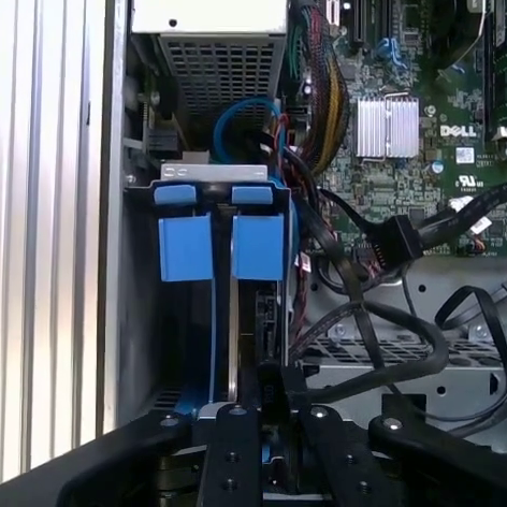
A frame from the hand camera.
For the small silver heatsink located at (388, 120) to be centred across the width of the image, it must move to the left.
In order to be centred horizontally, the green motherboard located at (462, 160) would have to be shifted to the left.
